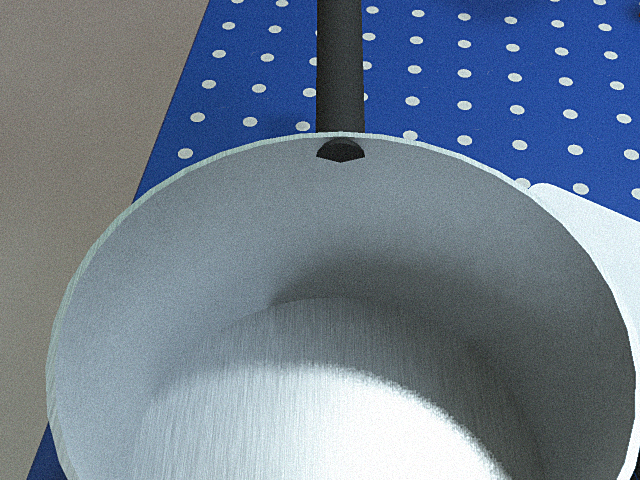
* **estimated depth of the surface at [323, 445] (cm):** 35.6
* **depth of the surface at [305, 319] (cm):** 40.1
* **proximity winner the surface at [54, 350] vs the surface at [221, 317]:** surface at [54, 350]
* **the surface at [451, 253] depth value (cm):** 35.9
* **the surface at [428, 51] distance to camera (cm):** 56.0
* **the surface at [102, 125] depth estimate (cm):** 180.5
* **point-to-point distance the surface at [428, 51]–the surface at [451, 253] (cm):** 24.7
